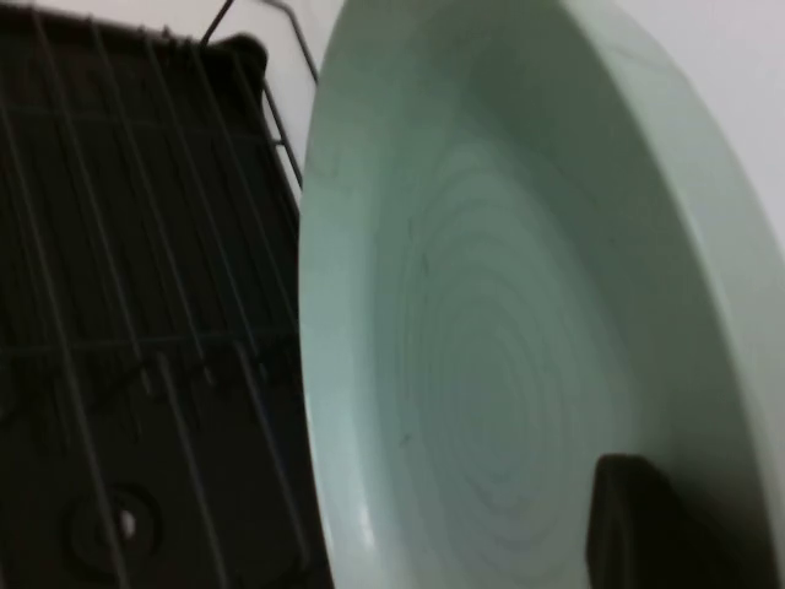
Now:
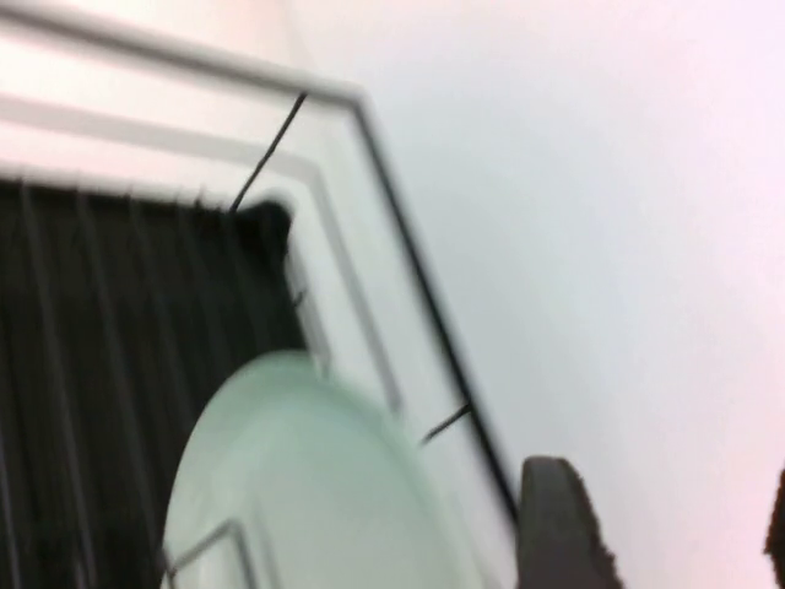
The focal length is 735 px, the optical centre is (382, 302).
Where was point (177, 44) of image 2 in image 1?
out of view
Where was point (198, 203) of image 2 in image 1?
[166, 31]
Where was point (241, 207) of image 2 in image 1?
[212, 39]
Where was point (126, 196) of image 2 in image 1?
[88, 20]
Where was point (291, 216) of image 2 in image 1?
[266, 51]
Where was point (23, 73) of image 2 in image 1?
out of view
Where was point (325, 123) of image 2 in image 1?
out of view
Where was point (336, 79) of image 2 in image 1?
out of view
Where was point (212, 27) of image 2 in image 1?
out of view
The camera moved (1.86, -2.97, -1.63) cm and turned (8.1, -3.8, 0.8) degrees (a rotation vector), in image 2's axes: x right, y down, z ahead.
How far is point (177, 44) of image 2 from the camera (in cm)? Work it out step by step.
Same point in image 1: out of view, so can't triangulate
Estimated depth ≈ 49.9 cm
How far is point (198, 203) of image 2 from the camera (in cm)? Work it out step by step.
Same point in image 1: (166, 31)
Lens distortion: small
With the camera's turn undone = (166, 31) rotated by (-8.1, 3.8, -0.8) degrees = (223, 150)
Disparity in y = 150 - 203 = -53 px
Pixels from centre = 150 - 302 = -152 px
Depth = (focal length · move down - pixels from centre · move ahead) / disparity = (735 · (-2.97) - (-152) · (-1.63)) / (-53) = (-2182.95 - 247.76) / (-53) = -2430.71 / (-53) = 45.9 cm
